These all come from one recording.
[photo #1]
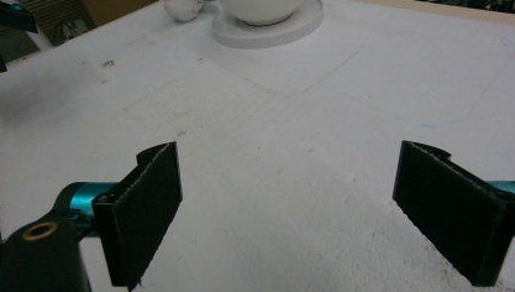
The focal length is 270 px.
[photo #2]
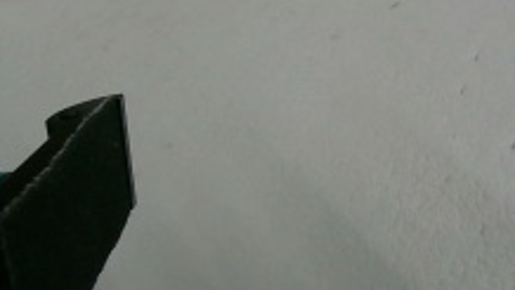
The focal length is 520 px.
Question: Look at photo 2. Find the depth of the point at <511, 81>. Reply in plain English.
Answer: It's about 174 mm away.

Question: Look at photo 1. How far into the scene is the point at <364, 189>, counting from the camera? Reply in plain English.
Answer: The point at <364, 189> sits about 178 mm away.

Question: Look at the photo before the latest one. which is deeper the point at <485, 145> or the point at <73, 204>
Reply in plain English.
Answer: the point at <485, 145>

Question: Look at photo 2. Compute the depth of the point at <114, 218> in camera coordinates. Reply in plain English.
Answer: Depth: 94 mm.

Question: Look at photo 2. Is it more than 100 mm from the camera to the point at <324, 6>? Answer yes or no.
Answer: Yes

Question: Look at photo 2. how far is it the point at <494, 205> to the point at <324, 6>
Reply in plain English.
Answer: roughly 106 mm

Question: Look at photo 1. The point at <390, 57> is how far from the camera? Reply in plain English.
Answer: I'd say 282 mm.

